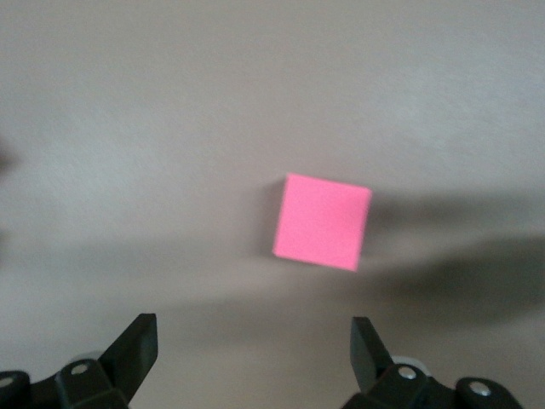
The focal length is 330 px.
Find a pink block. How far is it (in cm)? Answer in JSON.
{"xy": [324, 212], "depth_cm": 23.4}
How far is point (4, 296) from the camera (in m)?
0.315
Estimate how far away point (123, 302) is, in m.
0.309
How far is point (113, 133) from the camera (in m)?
0.297
